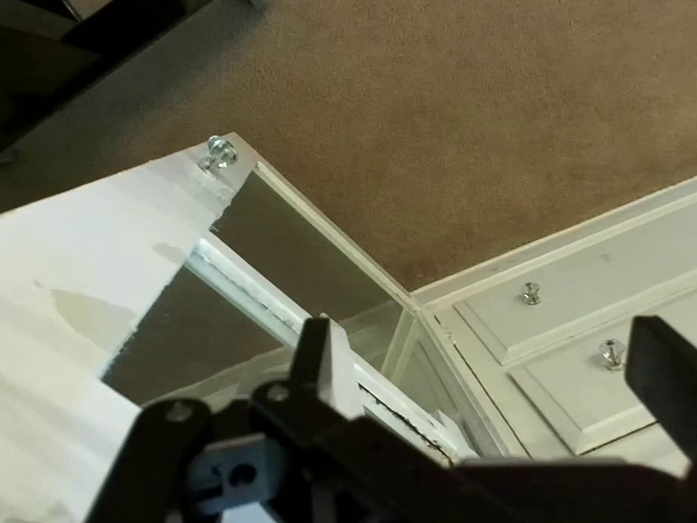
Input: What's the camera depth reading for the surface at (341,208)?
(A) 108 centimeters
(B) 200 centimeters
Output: (A)
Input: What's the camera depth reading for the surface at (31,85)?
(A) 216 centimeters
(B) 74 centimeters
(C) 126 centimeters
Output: (B)
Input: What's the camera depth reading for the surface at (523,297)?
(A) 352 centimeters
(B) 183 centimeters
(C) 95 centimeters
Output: (C)
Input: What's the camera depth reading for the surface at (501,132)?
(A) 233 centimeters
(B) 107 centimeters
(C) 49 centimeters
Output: (B)
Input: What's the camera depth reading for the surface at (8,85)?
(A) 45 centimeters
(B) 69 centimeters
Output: (B)
